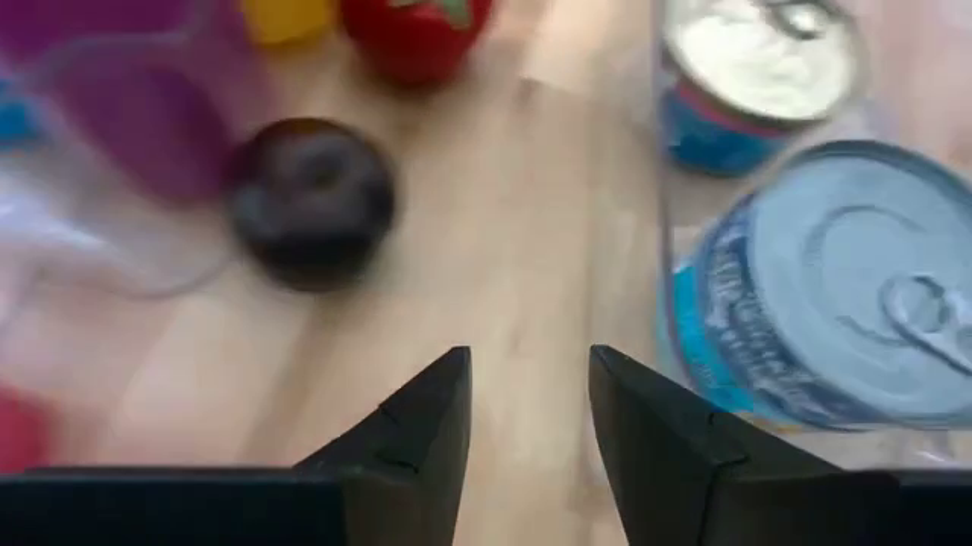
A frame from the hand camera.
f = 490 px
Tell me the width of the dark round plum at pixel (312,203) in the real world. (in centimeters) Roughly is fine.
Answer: 5 centimeters
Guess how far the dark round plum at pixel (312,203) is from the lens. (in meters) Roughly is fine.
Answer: 0.14 meters
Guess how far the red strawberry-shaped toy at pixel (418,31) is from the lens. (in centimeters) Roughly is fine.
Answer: 18 centimeters
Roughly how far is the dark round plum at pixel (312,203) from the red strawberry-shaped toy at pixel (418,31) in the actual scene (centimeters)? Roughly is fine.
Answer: 8 centimeters
